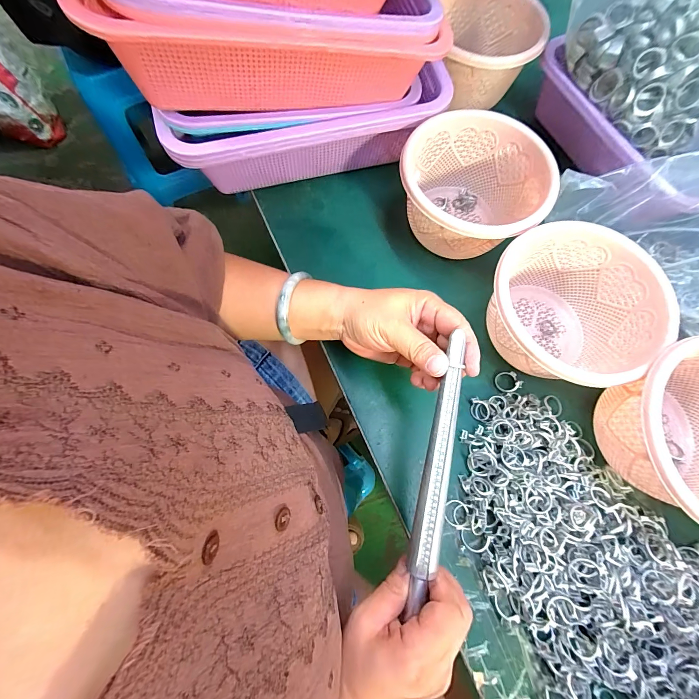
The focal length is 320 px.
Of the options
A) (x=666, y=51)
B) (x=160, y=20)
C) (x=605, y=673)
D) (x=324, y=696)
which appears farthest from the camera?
(x=666, y=51)

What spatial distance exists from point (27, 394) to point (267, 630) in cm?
15.3

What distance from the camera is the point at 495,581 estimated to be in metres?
0.274

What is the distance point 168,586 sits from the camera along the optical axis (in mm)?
137

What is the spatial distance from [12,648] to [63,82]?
6.749 ft

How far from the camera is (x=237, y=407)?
0.630ft

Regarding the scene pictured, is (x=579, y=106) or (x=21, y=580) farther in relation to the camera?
(x=579, y=106)

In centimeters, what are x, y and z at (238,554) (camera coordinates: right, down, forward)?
(-5.7, 10.5, 16.5)

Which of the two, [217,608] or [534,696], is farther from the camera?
[534,696]

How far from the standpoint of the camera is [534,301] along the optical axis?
14.30 inches

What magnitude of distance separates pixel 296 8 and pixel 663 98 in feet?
1.191

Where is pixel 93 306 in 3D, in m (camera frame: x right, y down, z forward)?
(-0.129, -0.022, 0.161)

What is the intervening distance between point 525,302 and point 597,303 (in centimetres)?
6.6

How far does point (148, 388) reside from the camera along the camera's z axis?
0.522 ft

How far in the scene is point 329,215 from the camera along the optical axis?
1.279 feet

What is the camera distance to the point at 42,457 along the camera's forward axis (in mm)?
115

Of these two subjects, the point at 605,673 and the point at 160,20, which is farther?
the point at 605,673

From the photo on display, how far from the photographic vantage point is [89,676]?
0.380ft

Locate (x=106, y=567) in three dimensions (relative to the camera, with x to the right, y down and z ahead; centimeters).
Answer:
(-9.7, 8.6, 12.8)

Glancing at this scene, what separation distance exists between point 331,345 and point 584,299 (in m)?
0.276

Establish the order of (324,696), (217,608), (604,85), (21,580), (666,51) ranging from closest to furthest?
1. (21,580)
2. (217,608)
3. (324,696)
4. (666,51)
5. (604,85)

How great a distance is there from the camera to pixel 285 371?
44.8 centimetres

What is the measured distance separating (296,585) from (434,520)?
0.352ft
